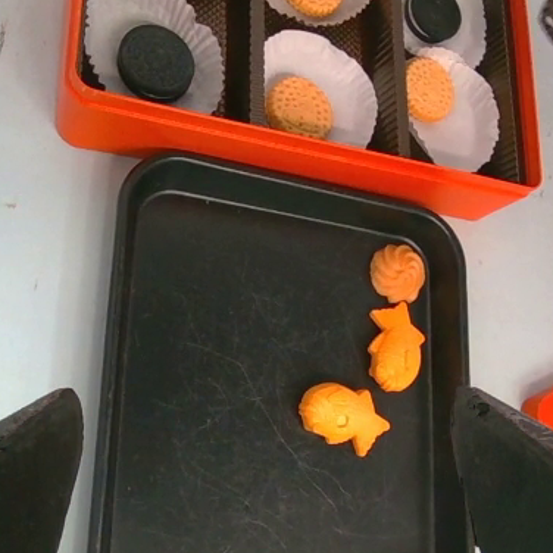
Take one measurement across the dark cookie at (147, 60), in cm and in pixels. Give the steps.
Actual size ≈ 4.4 cm
Endpoints: (119, 54), (193, 72)
Apparent size = √((193 − 119)² + (72 − 54)²) = 76 px
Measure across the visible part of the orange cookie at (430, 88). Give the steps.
Actual size ≈ 4.7 cm
Endpoints: (430, 59), (430, 121)
Apparent size = 121 − 59 = 62 px
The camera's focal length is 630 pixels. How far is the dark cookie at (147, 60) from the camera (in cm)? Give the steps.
Distance = focal length × actual size / apparent size = 630 × 4.4 / 76 = 36.5 cm
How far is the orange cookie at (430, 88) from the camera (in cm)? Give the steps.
Distance = focal length × actual size / apparent size = 630 × 4.7 / 62 = 47.8 cm
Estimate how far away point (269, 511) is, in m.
0.37
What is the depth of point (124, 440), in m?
0.34
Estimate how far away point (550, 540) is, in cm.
9.6
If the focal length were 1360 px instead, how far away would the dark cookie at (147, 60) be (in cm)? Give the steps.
Distance = focal length × actual size / apparent size = 1360 × 4.4 / 76 = 78.7 cm
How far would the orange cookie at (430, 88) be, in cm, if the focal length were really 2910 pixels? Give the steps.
Distance = focal length × actual size / apparent size = 2910 × 4.7 / 62 = 220.6 cm
